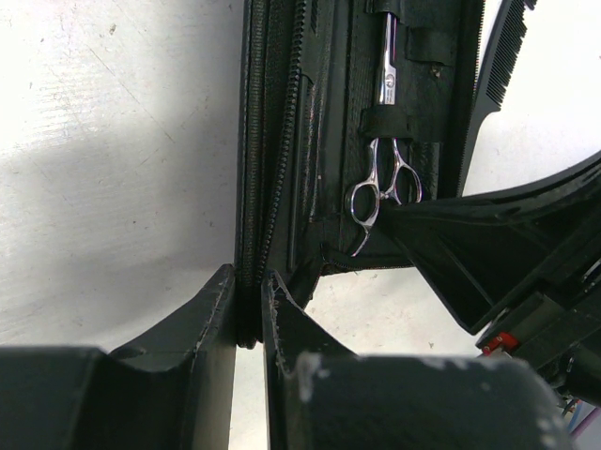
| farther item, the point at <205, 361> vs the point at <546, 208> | The point at <546, 208> |
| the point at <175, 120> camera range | 6.8 inches |
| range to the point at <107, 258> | 6.5 inches |
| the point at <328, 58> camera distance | 8.2 inches |
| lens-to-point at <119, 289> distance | 6.7 inches |
